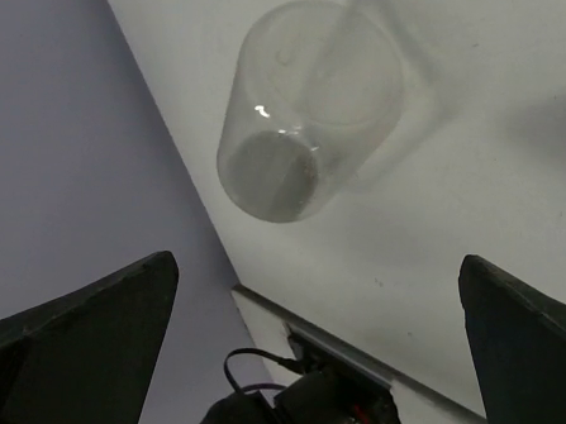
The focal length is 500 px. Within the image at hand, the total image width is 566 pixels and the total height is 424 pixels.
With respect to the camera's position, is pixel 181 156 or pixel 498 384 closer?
pixel 498 384

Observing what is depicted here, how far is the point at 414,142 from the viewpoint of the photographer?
226mm

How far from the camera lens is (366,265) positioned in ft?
1.09

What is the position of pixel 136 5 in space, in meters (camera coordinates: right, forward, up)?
(-0.150, 0.524, 0.213)

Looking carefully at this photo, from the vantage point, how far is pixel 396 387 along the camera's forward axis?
0.38 metres

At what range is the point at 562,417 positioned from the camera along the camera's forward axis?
0.256 ft

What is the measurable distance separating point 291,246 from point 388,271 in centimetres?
14.8

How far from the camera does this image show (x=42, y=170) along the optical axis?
66.0cm

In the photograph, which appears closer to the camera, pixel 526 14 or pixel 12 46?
pixel 526 14

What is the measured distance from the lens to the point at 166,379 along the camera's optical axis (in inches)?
28.85

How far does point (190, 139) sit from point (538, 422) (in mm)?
532

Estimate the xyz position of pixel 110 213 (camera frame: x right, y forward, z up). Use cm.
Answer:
(-22.9, 69.2, -0.1)

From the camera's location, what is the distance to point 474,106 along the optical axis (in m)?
0.18

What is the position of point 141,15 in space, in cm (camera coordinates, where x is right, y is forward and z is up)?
(-14.5, 52.5, 20.3)

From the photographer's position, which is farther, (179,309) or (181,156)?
(179,309)

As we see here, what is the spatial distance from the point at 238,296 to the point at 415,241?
1.611 ft

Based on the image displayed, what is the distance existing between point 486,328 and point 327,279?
0.29m

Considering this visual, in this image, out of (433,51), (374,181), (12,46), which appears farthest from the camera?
(12,46)

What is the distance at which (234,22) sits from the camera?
0.34m

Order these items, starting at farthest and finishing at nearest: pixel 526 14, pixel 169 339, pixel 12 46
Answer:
pixel 169 339, pixel 12 46, pixel 526 14

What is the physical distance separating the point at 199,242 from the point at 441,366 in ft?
1.60

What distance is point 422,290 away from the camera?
28.3 cm

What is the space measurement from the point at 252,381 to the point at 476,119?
2.190ft
